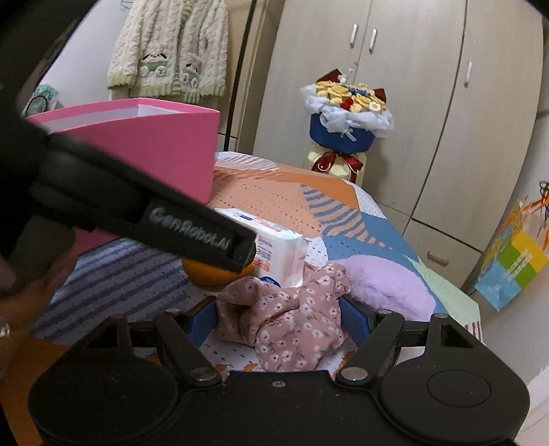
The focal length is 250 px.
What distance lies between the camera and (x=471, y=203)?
2.395 ft

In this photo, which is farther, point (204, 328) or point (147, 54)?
point (147, 54)

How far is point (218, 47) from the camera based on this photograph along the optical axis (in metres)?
0.892

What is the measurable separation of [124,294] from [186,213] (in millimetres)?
132

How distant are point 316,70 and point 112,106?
78.0 centimetres

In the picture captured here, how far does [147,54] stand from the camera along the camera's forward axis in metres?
0.714

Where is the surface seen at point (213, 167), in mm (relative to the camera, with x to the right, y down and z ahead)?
(-74, -85, 278)

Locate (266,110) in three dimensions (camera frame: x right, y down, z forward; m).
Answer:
(-0.048, -0.544, 0.956)

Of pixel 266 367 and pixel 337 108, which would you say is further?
pixel 337 108

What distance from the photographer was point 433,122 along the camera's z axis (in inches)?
27.20

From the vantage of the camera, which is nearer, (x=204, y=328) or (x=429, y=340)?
(x=429, y=340)

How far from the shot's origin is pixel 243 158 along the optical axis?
0.518 metres

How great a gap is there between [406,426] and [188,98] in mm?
1246

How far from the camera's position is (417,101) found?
686 millimetres

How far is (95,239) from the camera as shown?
0.615ft

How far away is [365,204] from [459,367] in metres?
0.391

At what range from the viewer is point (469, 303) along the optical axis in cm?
25.3

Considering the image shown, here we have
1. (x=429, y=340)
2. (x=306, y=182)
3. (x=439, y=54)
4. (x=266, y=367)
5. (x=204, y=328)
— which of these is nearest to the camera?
(x=429, y=340)

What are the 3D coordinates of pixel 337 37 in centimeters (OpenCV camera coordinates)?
(22.1, -75.4, 69.9)

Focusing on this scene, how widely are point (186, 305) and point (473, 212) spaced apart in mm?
982

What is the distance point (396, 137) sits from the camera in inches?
30.69

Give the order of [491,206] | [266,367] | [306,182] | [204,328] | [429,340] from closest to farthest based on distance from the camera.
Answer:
[429,340]
[204,328]
[266,367]
[306,182]
[491,206]

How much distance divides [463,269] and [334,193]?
823mm
